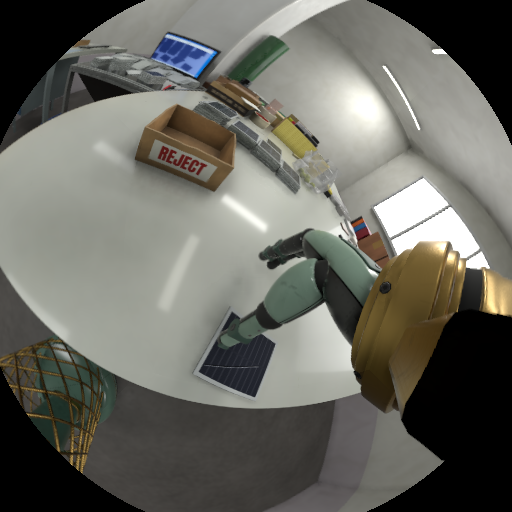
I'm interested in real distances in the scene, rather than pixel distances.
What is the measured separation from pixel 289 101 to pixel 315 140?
2.481 m

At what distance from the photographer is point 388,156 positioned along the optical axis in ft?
7.439

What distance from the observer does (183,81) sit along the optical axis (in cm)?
39.7

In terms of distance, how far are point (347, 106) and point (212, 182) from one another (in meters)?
3.436

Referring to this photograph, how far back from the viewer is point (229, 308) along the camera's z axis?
16.6cm

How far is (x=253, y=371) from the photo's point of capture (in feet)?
0.489

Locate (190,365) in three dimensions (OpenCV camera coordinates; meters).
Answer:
(-0.057, 0.095, 0.116)

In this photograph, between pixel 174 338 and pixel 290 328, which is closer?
pixel 174 338

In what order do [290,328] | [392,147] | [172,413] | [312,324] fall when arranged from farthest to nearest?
[392,147] → [172,413] → [312,324] → [290,328]

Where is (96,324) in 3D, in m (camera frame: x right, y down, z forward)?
(-0.121, 0.052, 0.078)

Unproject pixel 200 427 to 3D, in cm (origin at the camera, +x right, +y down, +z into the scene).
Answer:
(-30.8, 95.3, 54.4)

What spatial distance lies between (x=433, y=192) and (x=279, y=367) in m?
3.111

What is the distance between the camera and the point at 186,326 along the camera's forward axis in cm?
13.1

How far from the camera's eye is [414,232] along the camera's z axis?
154.6 centimetres

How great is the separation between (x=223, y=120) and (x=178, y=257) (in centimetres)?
35.6

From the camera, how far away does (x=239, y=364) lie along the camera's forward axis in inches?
5.65

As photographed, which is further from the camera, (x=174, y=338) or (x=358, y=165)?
(x=358, y=165)

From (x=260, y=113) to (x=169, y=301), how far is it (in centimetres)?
84.4

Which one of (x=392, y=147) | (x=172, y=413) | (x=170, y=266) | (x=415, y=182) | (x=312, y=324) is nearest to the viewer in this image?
(x=170, y=266)

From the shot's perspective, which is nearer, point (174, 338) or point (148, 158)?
point (174, 338)

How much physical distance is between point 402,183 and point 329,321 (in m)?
3.242

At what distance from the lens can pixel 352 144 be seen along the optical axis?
236.3 centimetres

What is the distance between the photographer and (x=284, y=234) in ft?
0.996
